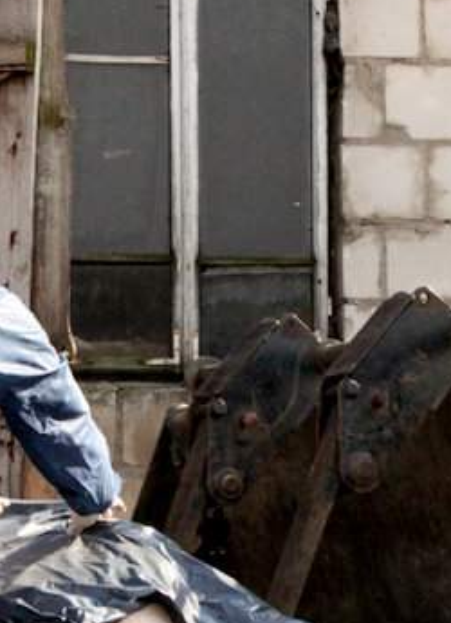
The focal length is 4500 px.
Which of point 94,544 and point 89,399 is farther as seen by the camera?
point 89,399

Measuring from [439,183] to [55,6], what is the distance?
8.49 ft

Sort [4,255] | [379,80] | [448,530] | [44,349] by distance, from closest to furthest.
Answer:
[44,349]
[448,530]
[4,255]
[379,80]

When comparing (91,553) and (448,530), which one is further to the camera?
(448,530)

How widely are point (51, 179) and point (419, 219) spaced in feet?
8.30

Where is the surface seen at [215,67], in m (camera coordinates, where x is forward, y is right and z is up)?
(18.14, -0.04, 0.98)

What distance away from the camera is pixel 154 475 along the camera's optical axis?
42.0 ft

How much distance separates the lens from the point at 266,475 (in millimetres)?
12603

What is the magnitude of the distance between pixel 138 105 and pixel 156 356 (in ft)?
3.53

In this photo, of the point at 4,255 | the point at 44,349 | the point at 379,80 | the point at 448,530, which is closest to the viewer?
the point at 44,349

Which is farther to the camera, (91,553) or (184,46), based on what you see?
(184,46)

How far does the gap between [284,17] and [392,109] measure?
2.10 feet

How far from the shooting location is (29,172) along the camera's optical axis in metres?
15.2

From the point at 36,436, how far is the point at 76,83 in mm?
8332

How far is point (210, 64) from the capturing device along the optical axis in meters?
18.1

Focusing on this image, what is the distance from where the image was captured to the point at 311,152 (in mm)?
18054

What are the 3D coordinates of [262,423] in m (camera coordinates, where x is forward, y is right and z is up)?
(11.77, 0.10, -0.29)

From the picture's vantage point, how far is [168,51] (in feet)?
59.3

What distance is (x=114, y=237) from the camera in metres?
17.9

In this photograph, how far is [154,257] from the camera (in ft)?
58.5

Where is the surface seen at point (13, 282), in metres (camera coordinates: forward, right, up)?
(15.12, -0.71, 0.10)

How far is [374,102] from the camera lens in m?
17.8

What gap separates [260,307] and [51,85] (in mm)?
2318
